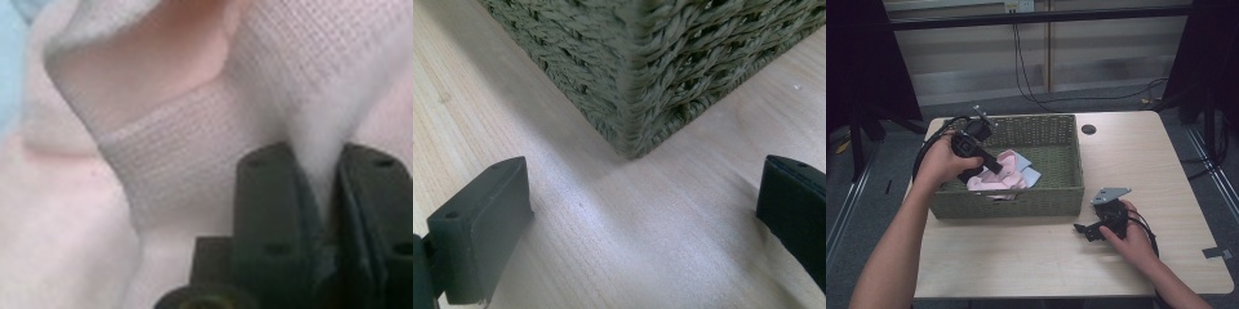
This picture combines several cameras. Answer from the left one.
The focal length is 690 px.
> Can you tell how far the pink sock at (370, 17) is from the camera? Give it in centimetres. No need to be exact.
approximately 11 centimetres
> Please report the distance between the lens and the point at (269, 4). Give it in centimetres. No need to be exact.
approximately 12 centimetres
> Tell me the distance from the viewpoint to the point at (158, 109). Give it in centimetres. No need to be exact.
approximately 13 centimetres
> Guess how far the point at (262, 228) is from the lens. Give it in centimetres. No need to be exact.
approximately 9 centimetres
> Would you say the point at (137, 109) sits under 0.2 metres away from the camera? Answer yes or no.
yes
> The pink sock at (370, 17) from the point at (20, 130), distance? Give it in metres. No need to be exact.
approximately 0.14 metres
